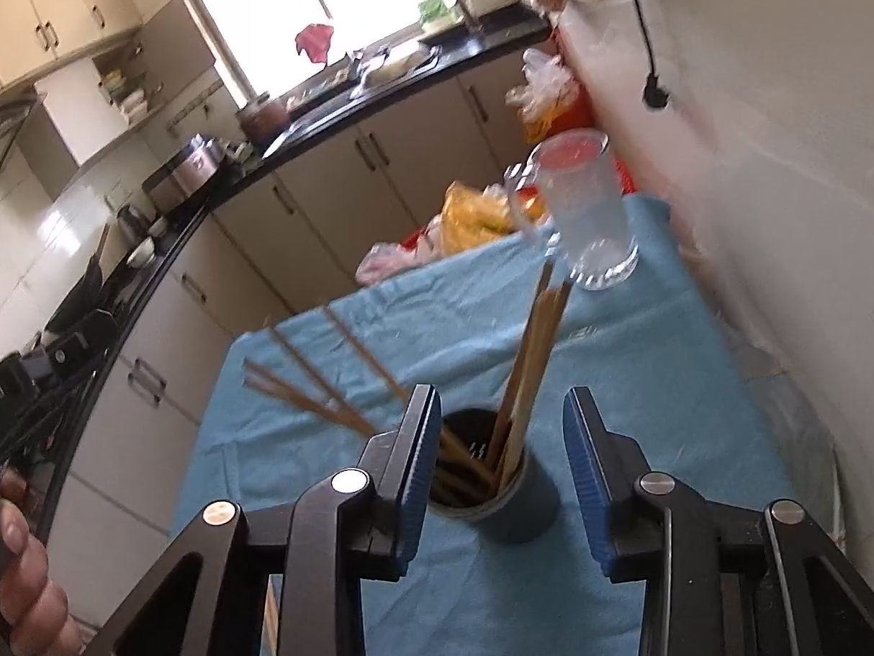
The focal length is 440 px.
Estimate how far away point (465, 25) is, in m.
1.614
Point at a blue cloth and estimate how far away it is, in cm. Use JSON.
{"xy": [489, 631], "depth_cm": 25.7}
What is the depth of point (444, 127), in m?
1.400
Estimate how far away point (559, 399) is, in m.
0.394
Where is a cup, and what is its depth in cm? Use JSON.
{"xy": [572, 170], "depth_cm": 39.0}
